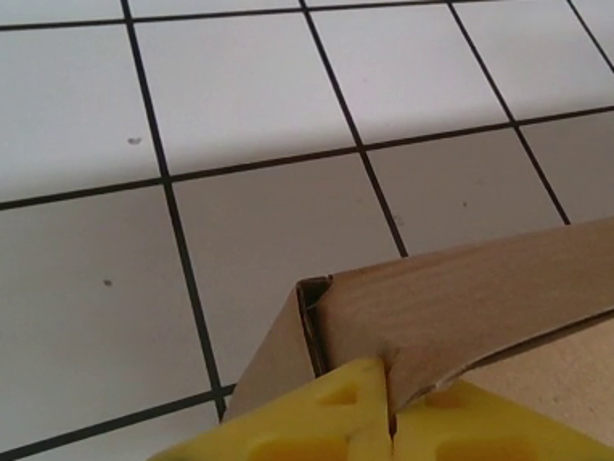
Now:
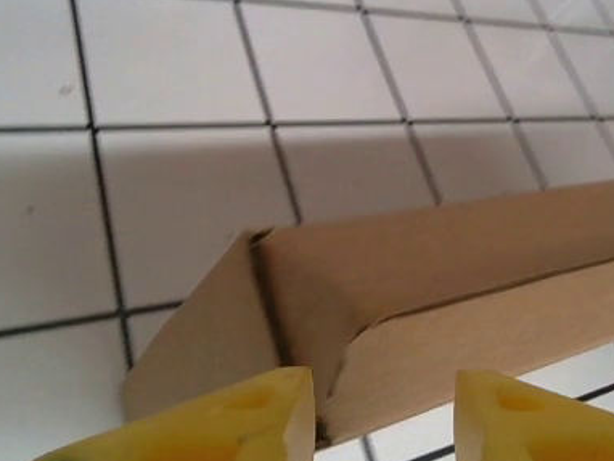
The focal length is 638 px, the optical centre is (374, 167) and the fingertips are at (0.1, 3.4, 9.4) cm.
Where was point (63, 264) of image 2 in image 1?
[147, 339]
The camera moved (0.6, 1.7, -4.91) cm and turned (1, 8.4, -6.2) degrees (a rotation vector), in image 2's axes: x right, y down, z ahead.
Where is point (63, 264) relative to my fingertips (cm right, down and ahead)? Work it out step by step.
Same point in image 1: (147, 339)
Lens distortion: small
With the camera's turn undone = (147, 339) rotated by (-1, -8.4, 6.2) degrees = (14, 331)
Shift in y = 331 - 264 = 67 px
Pixels from centre = 331 - 167 = 164 px
Depth = (focal length × move down - pixels from centre × move ahead) / shift = (638 × 1.7 - 164 × (-4.91)) / 67 = (1084.6 - (-805.24)) / 67 = 1889.84 / 67 = 28.2 cm
Right of the camera = (x - centre x) × depth / focal length = (63 - 374) × 28.2 / 638 = -13.7 cm
Down from the camera = (y - centre y) × depth / focal length = (264 - 167) × 28.2 / 638 = 4.3 cm
Offset = (right, down, depth) - fingertips = (-13.7, 4.3, 28.2) - (0.1, 3.4, 9.4) = (-13.8, 0.9, 18.8) cm
Between the fingers? no
